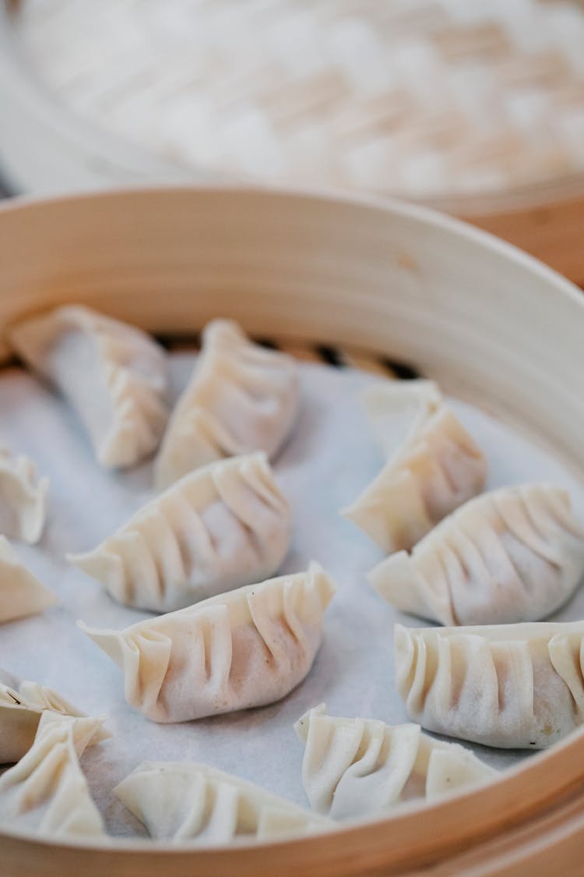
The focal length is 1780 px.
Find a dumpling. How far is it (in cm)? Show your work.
Location: (223, 649)
Edge pixels: (125, 682), (333, 593)
Size in pixels = sqrt((333 - 125)^2 + (682 - 593)^2) = 226 px
Real size ≈ 7.3 cm
Distance = focal length * real size / size in pixels = 1780 * 7.3 / 226 = 57.5 cm
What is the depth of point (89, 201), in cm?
70.0
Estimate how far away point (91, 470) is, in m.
0.672
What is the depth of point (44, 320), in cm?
70.8
